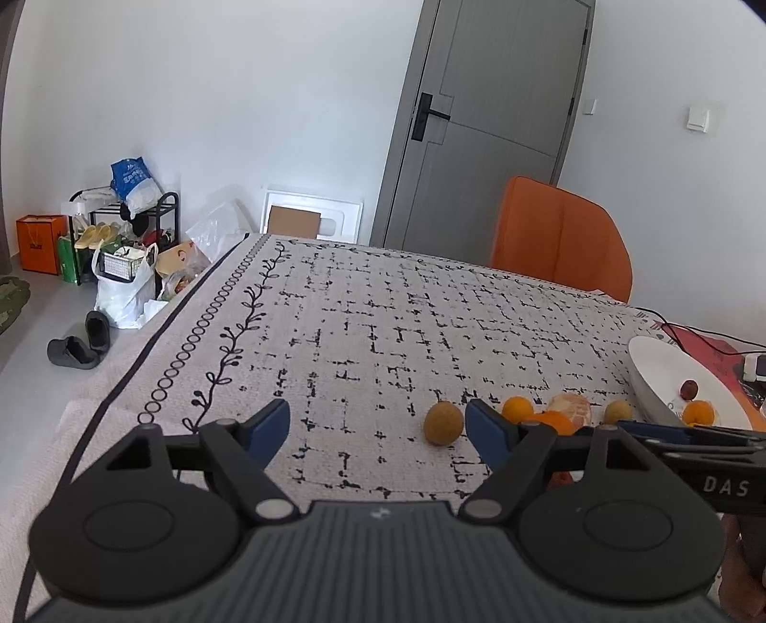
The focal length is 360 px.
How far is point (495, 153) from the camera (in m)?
1.531
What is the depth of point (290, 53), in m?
1.237
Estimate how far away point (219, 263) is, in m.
0.370
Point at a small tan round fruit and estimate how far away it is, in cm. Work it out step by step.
Position in the image: (443, 424)
Endpoints: (433, 444), (453, 404)
Size in the image = sqrt((453 - 433)^2 + (444 - 404)^2) = 45 px
Real size ≈ 2.7 cm
Depth = focal length * real size / size in the image = 360 * 2.7 / 45 = 21.6 cm
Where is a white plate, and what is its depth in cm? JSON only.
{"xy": [660, 366], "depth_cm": 33.3}
